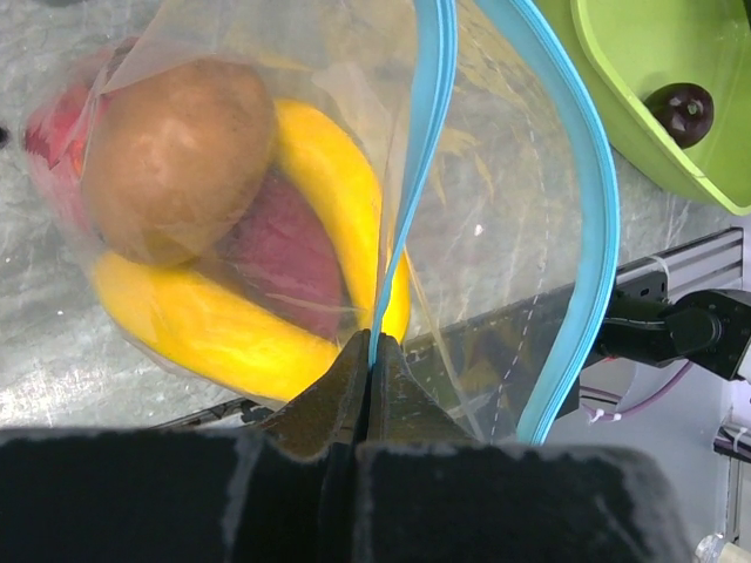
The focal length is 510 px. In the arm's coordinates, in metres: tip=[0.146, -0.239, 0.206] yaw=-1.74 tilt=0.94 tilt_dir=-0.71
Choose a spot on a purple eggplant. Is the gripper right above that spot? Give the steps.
Purple eggplant: at (278, 253)
Where the gripper would land: (271, 303)
Gap right in the picture ≈ 0.005 m
Gap up in the picture ≈ 0.021 m
Picture right, in the arm's axes = (cos(yaw), sin(yaw)) = (cos(-1.74), sin(-1.74)) = (-0.168, -0.986)
Picture up, in the arm's axes = (-sin(yaw), cos(yaw)) = (0.986, -0.168)
Move = gap right · picture right + gap up · picture up = 0.005 · (-0.168, -0.986) + 0.021 · (0.986, -0.168) = (0.020, -0.008) m
New position = tip + move = (0.146, -0.239) + (0.020, -0.008) = (0.166, -0.247) m
Length of the move = √(0.020² + (-0.008)²) = 0.022 m
Lined up (within 0.02 m)? 0.022 ≥ 0.02, so no
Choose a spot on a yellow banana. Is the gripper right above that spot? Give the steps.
Yellow banana: at (196, 329)
Where the gripper would land: (271, 303)
Gap right in the picture ≈ -0.031 m
Gap up in the picture ≈ -0.008 m
Picture right, in the arm's axes = (cos(yaw), sin(yaw)) = (cos(-1.74), sin(-1.74)) = (-0.168, -0.986)
Picture up, in the arm's axes = (-sin(yaw), cos(yaw)) = (0.986, -0.168)
Move = gap right · picture right + gap up · picture up = -0.031 · (-0.168, -0.986) + (-0.008) · (0.986, -0.168) = (-0.003, 0.032) m
New position = tip + move = (0.146, -0.239) + (-0.003, 0.032) = (0.143, -0.207) m
Length of the move = √((-0.003)² + 0.032²) = 0.032 m
Lined up (within 0.02 m)? 0.032 ≥ 0.02, so no
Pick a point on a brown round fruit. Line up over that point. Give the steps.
Brown round fruit: at (178, 158)
Where the gripper would land: (271, 303)
Gap right in the picture ≈ -0.039 m
Gap up in the picture ≈ 0.056 m
Picture right, in the arm's axes = (cos(yaw), sin(yaw)) = (cos(-1.74), sin(-1.74)) = (-0.168, -0.986)
Picture up, in the arm's axes = (-sin(yaw), cos(yaw)) = (0.986, -0.168)
Move = gap right · picture right + gap up · picture up = -0.039 · (-0.168, -0.986) + 0.056 · (0.986, -0.168) = (0.062, 0.029) m
New position = tip + move = (0.146, -0.239) + (0.062, 0.029) = (0.208, -0.210) m
Length of the move = √(0.062² + 0.029²) = 0.068 m
Lined up before moving (within 0.02 m)? 0.068 ≥ 0.02, so no
